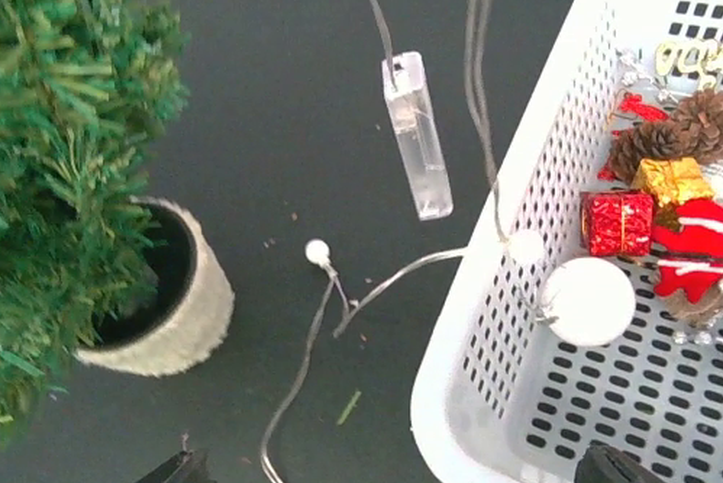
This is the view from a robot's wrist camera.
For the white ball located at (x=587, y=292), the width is 1.7 inches.
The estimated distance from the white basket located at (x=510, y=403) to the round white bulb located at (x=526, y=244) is 3.5 inches.
